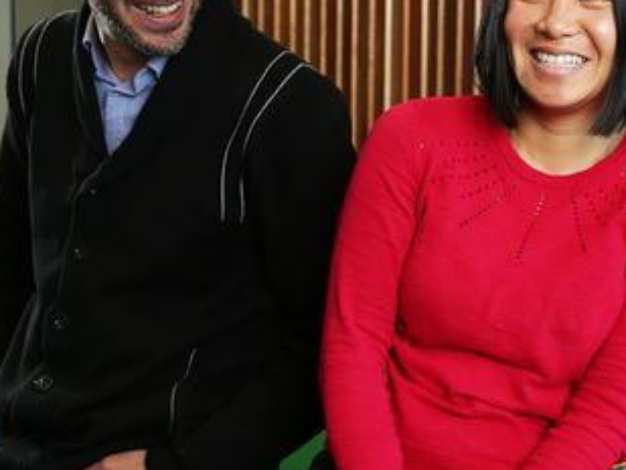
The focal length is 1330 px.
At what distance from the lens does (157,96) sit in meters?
1.83

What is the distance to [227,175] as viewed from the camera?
1800mm

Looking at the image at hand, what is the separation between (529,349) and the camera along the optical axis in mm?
1671

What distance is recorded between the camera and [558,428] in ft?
5.39

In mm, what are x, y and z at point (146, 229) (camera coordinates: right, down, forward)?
(-225, -7, 1804)

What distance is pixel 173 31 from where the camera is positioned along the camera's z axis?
1836mm

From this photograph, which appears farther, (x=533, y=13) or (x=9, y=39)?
(x=9, y=39)

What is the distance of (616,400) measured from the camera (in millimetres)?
1631

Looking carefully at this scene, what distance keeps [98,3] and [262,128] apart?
30cm

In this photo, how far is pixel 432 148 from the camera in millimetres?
1768

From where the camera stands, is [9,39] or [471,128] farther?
[9,39]

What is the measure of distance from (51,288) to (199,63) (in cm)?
38

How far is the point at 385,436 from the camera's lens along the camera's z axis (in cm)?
167

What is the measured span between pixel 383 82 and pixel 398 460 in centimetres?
480

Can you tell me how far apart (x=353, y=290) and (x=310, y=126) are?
0.77ft

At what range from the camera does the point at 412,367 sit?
1741 millimetres

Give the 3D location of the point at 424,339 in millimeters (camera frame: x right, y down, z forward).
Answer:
(147, 137, 1743)

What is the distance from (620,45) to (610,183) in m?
0.18

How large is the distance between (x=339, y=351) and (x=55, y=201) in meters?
0.48

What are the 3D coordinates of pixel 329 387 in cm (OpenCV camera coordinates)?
(2, 20, 173)
